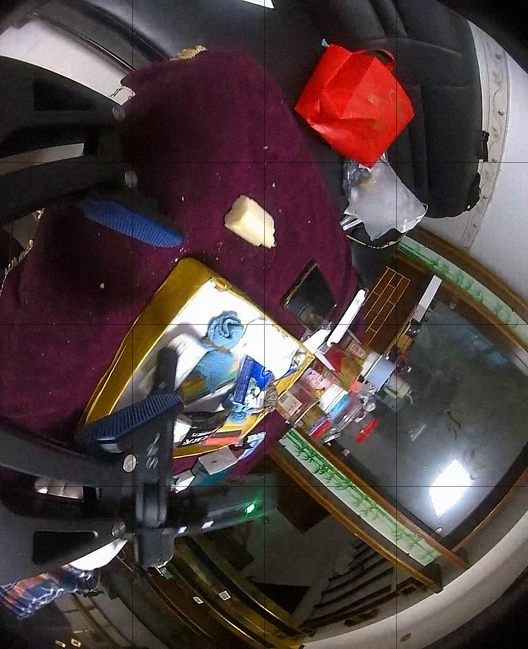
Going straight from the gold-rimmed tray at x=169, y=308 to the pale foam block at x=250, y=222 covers 9 centimeters.
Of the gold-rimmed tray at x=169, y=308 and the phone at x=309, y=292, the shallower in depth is the gold-rimmed tray.
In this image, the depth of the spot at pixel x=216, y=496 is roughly 14 centimeters.
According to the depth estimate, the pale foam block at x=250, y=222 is 18 centimeters from the camera.
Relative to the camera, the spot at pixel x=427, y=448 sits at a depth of 106 centimeters.
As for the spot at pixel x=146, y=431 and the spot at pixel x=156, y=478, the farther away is the spot at pixel x=156, y=478.
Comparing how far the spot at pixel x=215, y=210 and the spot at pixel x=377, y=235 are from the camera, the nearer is the spot at pixel x=215, y=210.
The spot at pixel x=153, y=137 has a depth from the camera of 11 centimeters.
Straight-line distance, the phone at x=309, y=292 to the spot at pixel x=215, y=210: 21 centimeters.
